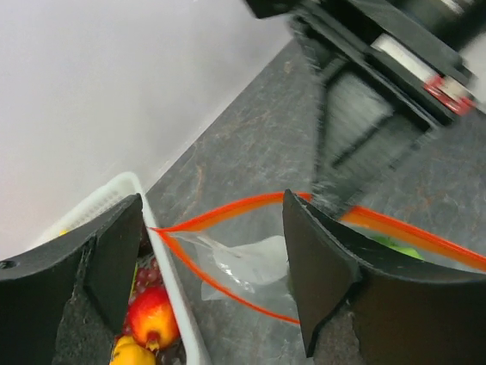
Find: distance between gripper tips and the red fruit located at (150, 318).
Answer: 32.2 cm
